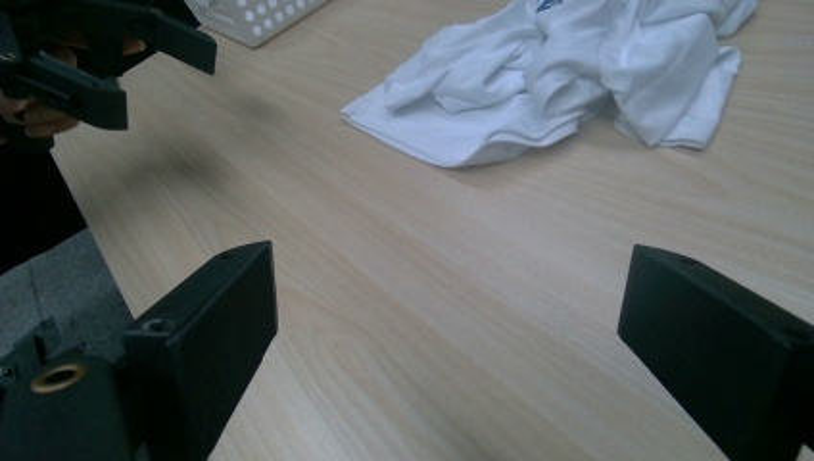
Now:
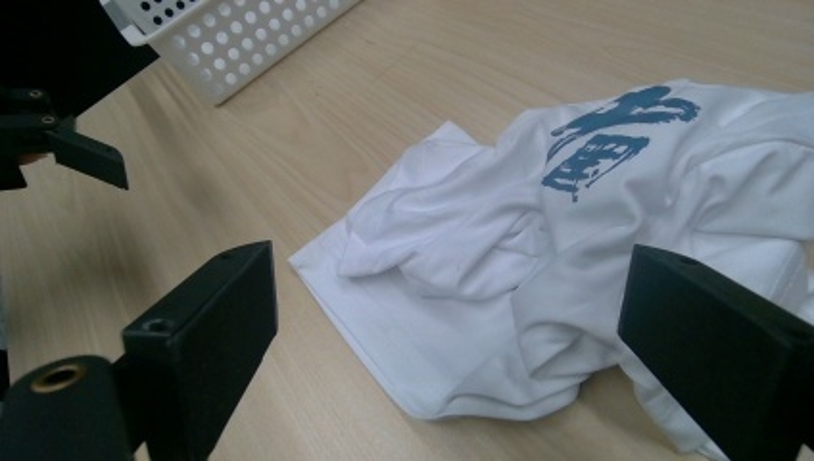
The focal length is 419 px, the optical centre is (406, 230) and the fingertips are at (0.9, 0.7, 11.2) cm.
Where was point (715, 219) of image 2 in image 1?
[654, 10]
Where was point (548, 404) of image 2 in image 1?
[557, 133]
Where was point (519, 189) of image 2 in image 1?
[521, 23]
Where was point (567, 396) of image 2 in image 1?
[571, 126]
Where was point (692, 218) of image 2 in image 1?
[638, 9]
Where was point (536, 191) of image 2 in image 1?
[533, 20]
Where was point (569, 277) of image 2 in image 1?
[564, 37]
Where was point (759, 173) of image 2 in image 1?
out of view
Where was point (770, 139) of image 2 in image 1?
out of view
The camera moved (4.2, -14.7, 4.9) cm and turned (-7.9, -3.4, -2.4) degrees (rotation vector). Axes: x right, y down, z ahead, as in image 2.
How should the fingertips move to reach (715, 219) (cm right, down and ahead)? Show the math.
In image 1: (654, 10)
Lens distortion: small
With the camera's turn undone = (654, 10) rotated by (7.9, 3.4, 2.4) degrees = (725, -68)
Parallax in y = -68 − 219 = -287 px
Pixels from centre = -68 − 230 = -298 px
Depth = (focal length × move down − pixels from centre × move ahead) / parallax = (419 × (-14.7) − (-298) × 4.9) / (-287) = (-6159.3 − (-1460.2)) / (-287) = -4699.1 / (-287) = 16.4 cm
Right of the camera = (x − centre x) × depth / focal length = (715 − 406) × 16.4 / 419 = 12.1 cm
Down from the camera = (y − centre y) × depth / focal length = (219 − 230) × 16.4 / 419 = -0.4 cm
From the fingertips = (right, down, depth) − fingertips = (12.1, -0.4, 16.4) − (0.9, 0.7, 11.2) = (11.2, -1.1, 5.2) cm
Between the fingers? no
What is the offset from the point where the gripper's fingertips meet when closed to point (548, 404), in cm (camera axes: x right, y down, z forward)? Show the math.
In image 1: (557, 133)
Lens distortion: small
With the camera's turn undone = (557, 133) rotated by (7.9, 3.4, 2.4) degrees = (598, 74)
Parallax in y = 74 − 404 = -330 px
Pixels from centre = 74 − 230 = -156 px
Depth = (focal length × move down − pixels from centre × move ahead) / parallax = (419 × (-14.7) − (-156) × 4.9) / (-330) = (-6159.3 − (-764.4)) / (-330) = -5394.9 / (-330) = 16.3 cm
Right of the camera = (x − centre x) × depth / focal length = (548 − 406) × 16.3 / 419 = 5.5 cm
Down from the camera = (y − centre y) × depth / focal length = (404 − 230) × 16.3 / 419 = 6.8 cm
From the fingertips = (right, down, depth) − fingertips = (5.5, 6.8, 16.3) − (0.9, 0.7, 11.2) = (4.6, 6.1, 5.1) cm
Between the fingers? no
